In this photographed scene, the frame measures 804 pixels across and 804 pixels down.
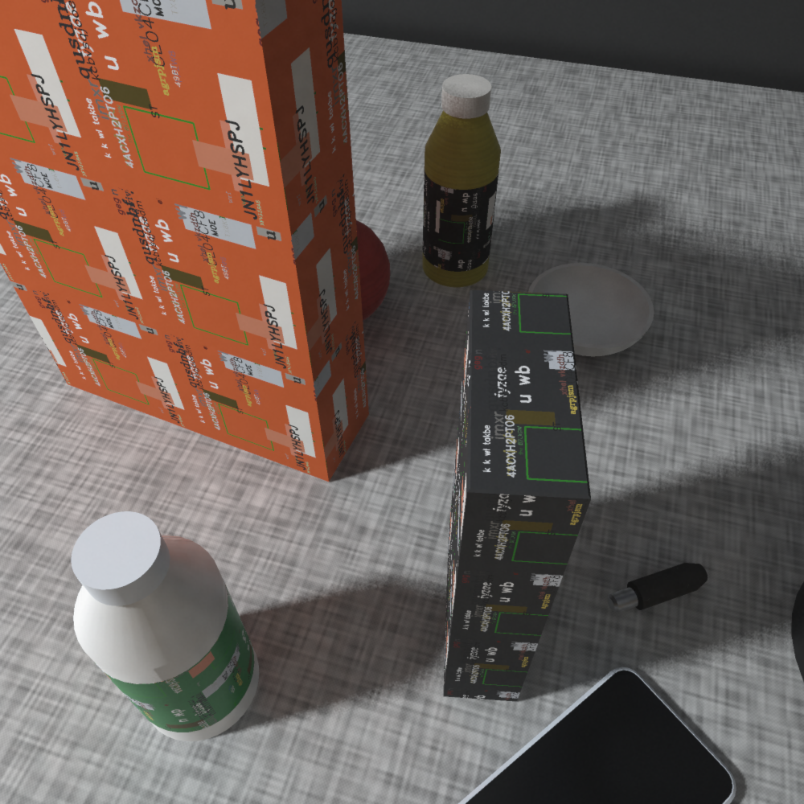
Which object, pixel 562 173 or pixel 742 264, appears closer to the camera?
pixel 742 264

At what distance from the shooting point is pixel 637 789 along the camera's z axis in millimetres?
312

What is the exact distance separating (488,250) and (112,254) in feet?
0.891

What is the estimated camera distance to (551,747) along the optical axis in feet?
1.060

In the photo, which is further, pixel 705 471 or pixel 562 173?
pixel 562 173

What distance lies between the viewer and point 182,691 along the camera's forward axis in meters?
0.286

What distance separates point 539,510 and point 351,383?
0.212 metres

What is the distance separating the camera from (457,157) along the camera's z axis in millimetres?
454

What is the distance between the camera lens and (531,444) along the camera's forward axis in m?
0.215

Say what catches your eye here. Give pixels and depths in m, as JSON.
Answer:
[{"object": "box", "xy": [511, 489], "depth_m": 0.205}]

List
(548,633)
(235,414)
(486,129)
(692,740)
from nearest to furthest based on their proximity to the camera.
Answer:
(692,740) → (548,633) → (235,414) → (486,129)

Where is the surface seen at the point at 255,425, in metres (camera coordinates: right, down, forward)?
(-0.083, 0.013, 0.410)

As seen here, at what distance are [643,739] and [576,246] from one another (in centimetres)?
36.3

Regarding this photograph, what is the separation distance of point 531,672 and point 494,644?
0.075 m

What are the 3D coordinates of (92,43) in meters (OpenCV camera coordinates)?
(-0.110, -0.128, 0.257)

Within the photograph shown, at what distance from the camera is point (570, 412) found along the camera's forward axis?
22.3cm

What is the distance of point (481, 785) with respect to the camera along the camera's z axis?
314mm

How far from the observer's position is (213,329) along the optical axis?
356 millimetres
